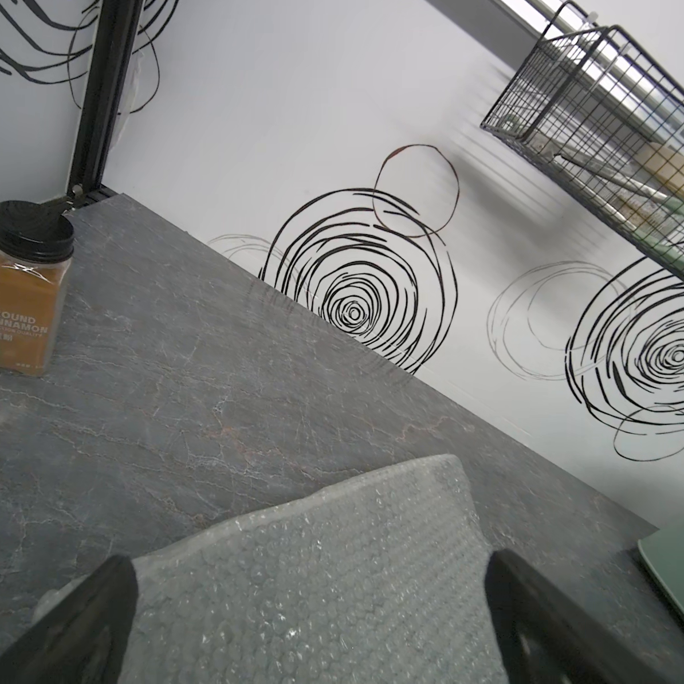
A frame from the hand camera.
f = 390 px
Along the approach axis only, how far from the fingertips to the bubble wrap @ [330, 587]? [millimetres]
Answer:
114 mm
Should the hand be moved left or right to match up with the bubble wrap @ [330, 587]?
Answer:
right
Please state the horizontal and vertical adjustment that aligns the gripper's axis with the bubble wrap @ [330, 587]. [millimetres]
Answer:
right: 18 mm; down: 188 mm
